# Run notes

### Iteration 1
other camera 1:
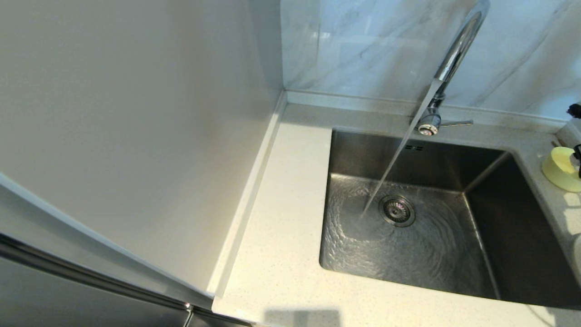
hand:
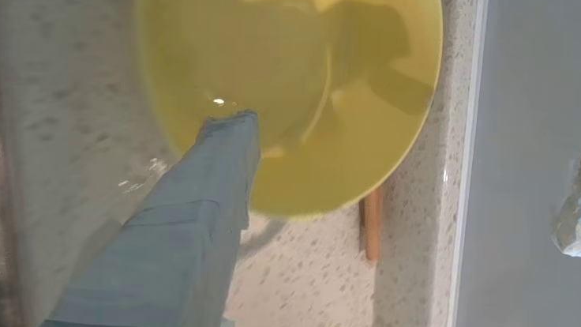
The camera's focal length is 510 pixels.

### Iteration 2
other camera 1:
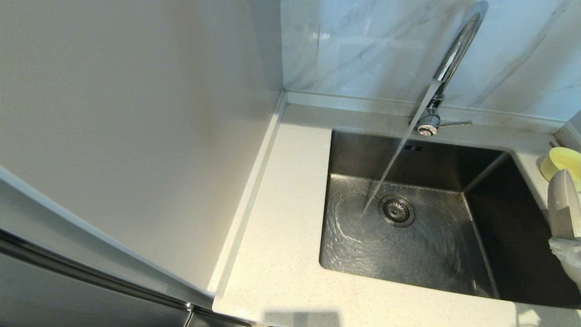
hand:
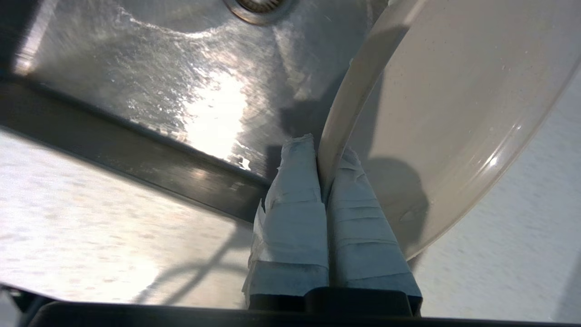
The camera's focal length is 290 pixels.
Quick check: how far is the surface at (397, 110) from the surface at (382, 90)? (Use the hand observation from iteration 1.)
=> 1.1 cm
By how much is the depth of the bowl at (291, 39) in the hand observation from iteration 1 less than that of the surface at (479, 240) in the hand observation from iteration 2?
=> 5.8 cm
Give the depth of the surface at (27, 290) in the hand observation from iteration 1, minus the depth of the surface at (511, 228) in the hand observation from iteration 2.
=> -8.1 cm
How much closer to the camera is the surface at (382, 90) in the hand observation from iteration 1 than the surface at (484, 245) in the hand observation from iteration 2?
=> 5.5 cm
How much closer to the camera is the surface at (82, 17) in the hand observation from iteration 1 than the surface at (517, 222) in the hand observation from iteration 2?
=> 9.1 cm
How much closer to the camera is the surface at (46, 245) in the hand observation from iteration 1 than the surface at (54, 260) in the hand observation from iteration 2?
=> 3.2 cm
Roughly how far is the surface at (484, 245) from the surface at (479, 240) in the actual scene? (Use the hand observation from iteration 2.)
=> 0.7 cm
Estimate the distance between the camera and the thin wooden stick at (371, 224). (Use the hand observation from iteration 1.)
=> 27.8 cm
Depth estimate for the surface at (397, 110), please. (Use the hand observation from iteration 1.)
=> 21.6 cm
